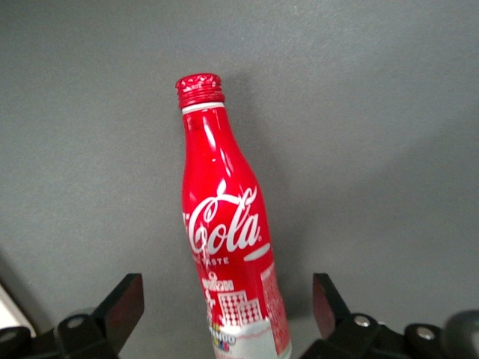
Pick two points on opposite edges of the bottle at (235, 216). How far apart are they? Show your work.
Physical span ≈ 4.6 cm
Edge pixels: (185, 227), (265, 211)
Span in pixels = √((265 − 185)² + (227 − 211)²) = 82 px
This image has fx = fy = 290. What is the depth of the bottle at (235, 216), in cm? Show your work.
Depth = focal length × physical span / span in pixels = 290 × 4.6 / 82 = 16.3 cm
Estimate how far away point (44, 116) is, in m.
0.204
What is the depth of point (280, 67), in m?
0.195
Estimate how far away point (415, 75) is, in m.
0.192
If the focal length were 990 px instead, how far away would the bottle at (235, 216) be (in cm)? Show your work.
Depth = focal length × physical span / span in pixels = 990 × 4.6 / 82 = 55.5 cm
